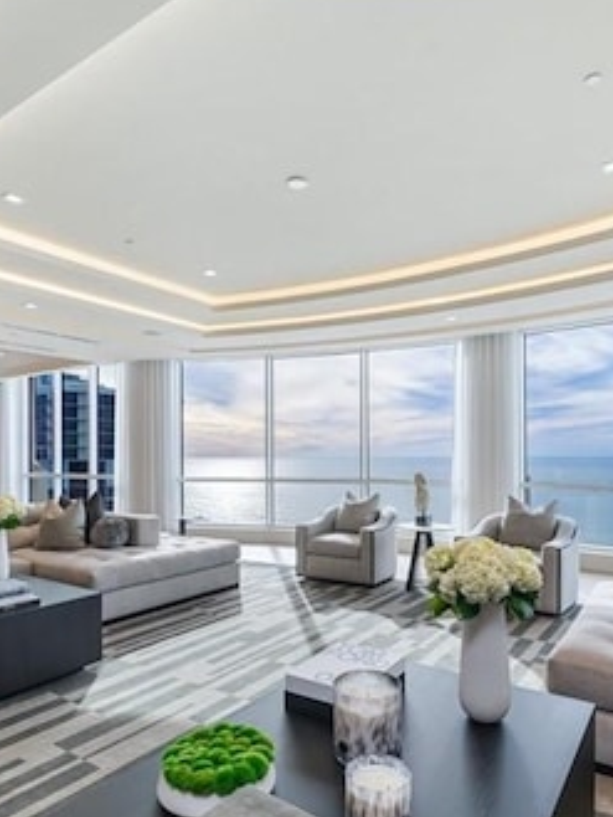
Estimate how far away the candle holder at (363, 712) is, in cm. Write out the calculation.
Endpoints: (344, 672), (344, 767)
Physical size ~ 25.5 cm
Size in pixels = 767 - 672 = 95 px
Focal length ~ 570 px
Distance = focal length * physical size / size in pixels = 570 * 25.5 / 95 = 153.0 cm
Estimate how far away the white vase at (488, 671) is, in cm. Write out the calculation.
Endpoints: (485, 606), (485, 724)
Physical size ~ 38.2 cm
Size in pixels = 724 - 606 = 118 px
Distance = focal length * physical size / size in pixels = 570 * 38.2 / 118 = 184.5 cm
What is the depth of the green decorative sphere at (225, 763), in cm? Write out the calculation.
Endpoints: (164, 778), (270, 738)
Physical size ~ 28.1 cm
Size in pixels = sqrt((270 - 164)**2 + (778 - 738)**2) = 113 px
Distance = focal length * physical size / size in pixels = 570 * 28.1 / 113 = 141.7 cm
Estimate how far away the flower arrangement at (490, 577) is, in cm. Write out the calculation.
Endpoints: (424, 574), (543, 574)
Physical size ~ 37.2 cm
Size in pixels = 543 - 424 = 119 px
Distance = focal length * physical size / size in pixels = 570 * 37.2 / 119 = 178.2 cm
